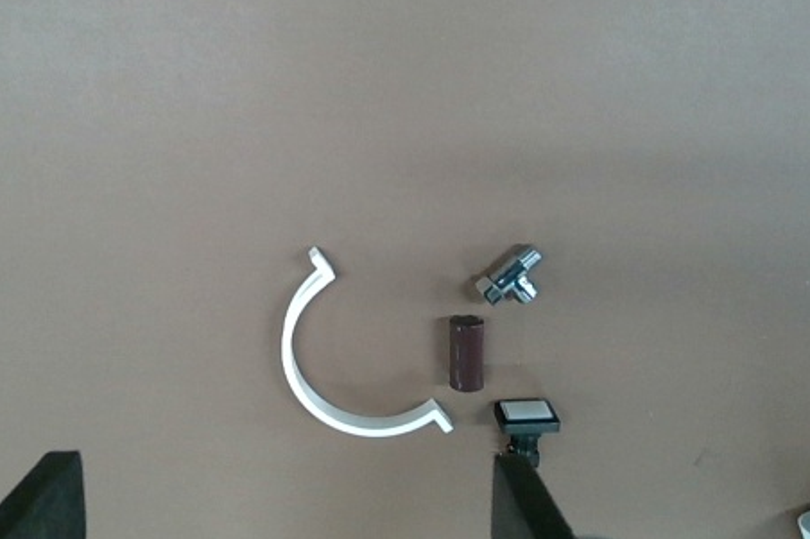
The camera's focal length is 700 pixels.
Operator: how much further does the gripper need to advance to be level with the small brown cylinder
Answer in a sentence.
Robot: Projected onto the approach axis, the distance from the fingertips to the small brown cylinder comes to 0.416 metres.
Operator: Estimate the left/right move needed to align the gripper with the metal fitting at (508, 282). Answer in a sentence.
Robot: Compared with the fingertips, the metal fitting at (508, 282) sits off to the side by 0.158 metres right.
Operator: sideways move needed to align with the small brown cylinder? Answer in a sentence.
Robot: Relative to the jaws, the side-to-side position of the small brown cylinder is 0.123 metres right.
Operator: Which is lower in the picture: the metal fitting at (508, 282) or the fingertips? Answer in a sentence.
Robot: In the picture, the fingertips appear lower than the metal fitting at (508, 282).
